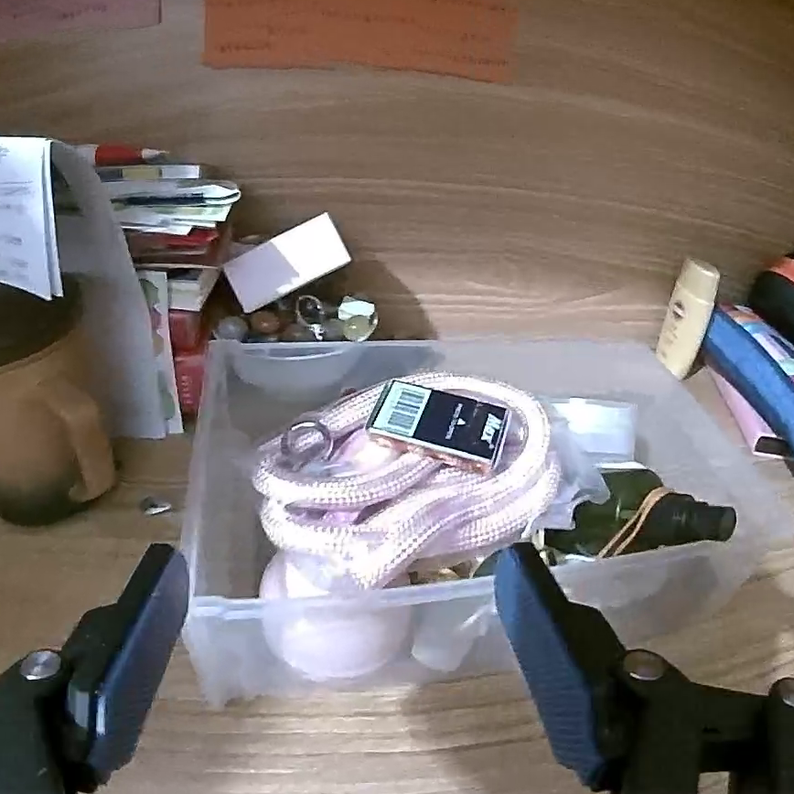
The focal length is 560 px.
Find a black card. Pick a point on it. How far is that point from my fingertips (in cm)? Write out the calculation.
Where the fingertips would meet: at (341, 555), depth: about 13.1 cm
Black card: at (449, 423), depth: about 20.0 cm
Forward = object depth - fingertip depth = 20.0 - 13.1 = 6.9 cm
Right of the fingertips: about 3.9 cm
Down from the fingertips: about -3.0 cm
Total distance = sqrt(forward^2 + right^2 + down^2) = sqrt(6.9^2 + 3.9^2 + (-3.0)^2) = 8.5 cm
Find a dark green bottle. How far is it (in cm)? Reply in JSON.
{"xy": [617, 508], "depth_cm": 20.5}
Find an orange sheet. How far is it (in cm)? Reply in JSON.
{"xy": [358, 26], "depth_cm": 30.3}
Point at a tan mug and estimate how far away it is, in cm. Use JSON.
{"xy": [23, 403], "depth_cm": 22.2}
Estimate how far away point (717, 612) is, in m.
0.233
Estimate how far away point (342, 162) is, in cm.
35.8
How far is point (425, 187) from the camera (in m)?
0.371
